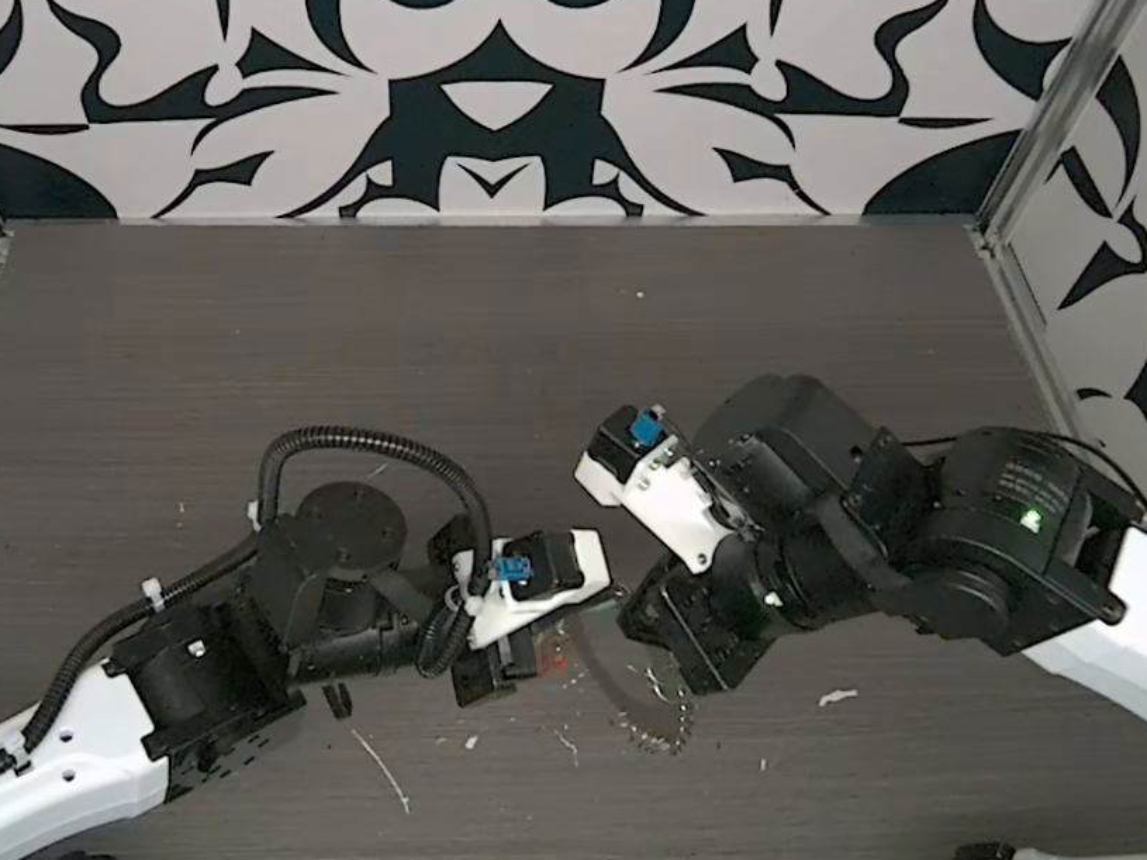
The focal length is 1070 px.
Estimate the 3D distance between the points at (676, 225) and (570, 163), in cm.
14.9
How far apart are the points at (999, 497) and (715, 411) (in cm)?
12.7
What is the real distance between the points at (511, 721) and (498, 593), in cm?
37.7
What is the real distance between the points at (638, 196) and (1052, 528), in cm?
86.1
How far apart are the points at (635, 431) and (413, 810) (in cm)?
42.7
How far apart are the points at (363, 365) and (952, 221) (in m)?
0.727
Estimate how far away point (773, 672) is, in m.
0.554
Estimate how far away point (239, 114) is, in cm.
115.7
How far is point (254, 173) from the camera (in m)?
1.220
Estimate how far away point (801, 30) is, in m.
1.091
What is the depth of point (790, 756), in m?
0.855
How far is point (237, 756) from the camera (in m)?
0.535
